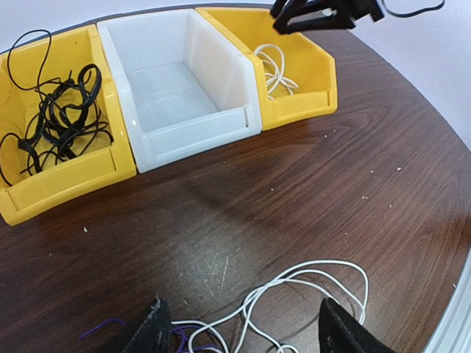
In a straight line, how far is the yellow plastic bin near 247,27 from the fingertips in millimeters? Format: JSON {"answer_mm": 349}
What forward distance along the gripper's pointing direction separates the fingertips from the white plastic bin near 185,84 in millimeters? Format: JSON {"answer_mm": 246}
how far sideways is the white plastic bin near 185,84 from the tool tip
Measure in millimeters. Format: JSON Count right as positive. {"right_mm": -73}
